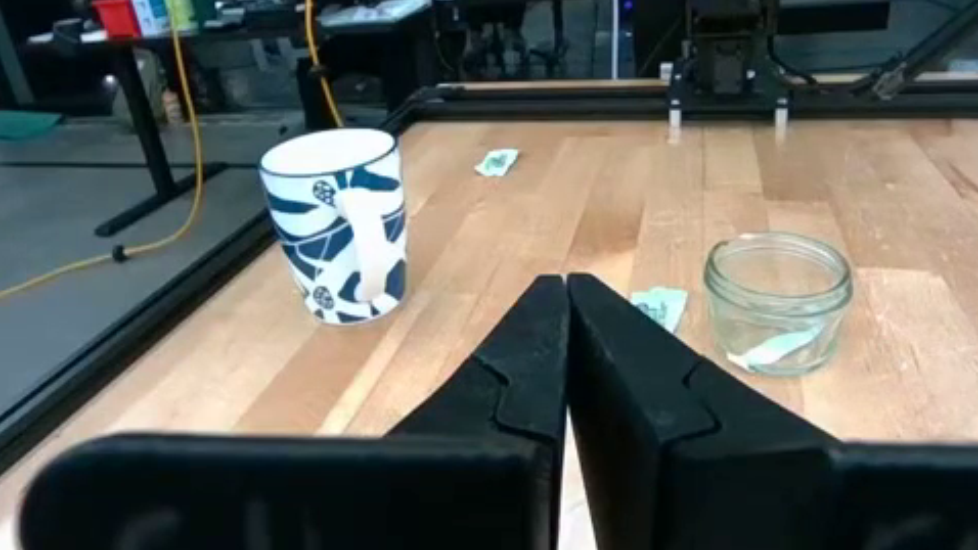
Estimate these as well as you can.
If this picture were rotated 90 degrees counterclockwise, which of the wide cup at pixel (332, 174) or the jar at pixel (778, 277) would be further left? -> the wide cup
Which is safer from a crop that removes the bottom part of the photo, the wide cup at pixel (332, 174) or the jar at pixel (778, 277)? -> the wide cup
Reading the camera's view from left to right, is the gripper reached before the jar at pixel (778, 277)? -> yes
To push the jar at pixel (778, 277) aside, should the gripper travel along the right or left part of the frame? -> right
